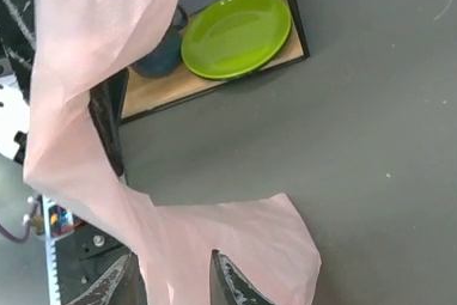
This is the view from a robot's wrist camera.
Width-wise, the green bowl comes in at 0.151 metres.
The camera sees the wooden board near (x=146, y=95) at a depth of 0.669 metres.
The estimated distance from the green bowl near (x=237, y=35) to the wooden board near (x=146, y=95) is 0.150 metres.
